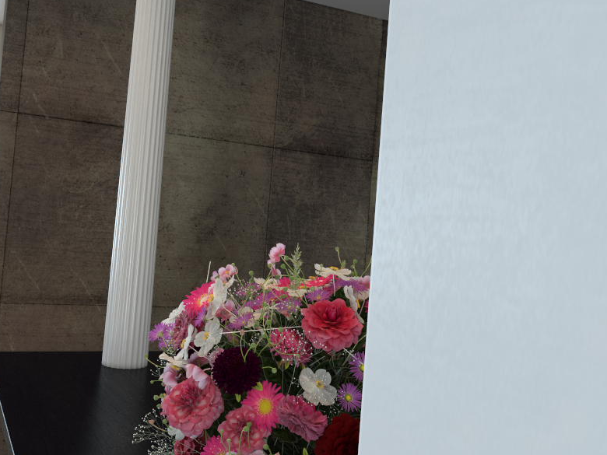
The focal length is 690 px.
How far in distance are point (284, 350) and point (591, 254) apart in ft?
2.87

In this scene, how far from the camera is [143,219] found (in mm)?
2660

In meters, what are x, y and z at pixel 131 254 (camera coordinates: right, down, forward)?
(-0.67, 0.11, 2.65)

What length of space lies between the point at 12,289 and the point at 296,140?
6.20 feet

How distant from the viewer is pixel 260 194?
14.0ft

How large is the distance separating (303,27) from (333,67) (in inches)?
12.8

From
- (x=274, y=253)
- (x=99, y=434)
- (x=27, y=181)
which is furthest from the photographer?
(x=27, y=181)

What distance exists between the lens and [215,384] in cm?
114

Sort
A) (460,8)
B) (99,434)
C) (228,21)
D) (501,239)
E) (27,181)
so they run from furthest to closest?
(228,21), (27,181), (99,434), (460,8), (501,239)

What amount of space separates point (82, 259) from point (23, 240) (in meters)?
0.33

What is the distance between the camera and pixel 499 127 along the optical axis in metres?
0.28

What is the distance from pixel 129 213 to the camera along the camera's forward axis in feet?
8.70

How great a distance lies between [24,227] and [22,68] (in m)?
0.85

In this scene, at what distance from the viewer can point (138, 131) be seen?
2655 millimetres

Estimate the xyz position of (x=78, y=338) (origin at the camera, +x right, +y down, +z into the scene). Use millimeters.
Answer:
(-1238, 611, 3771)

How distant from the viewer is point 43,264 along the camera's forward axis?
368cm

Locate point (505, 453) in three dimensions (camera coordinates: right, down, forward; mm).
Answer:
(75, 84, 265)

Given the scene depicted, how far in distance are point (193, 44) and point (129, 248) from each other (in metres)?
1.81

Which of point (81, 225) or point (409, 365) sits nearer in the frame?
point (409, 365)

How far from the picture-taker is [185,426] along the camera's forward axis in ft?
3.47

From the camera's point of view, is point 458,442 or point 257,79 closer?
point 458,442

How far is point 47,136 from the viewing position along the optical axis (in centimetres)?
366

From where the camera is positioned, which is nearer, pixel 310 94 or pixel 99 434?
pixel 99 434
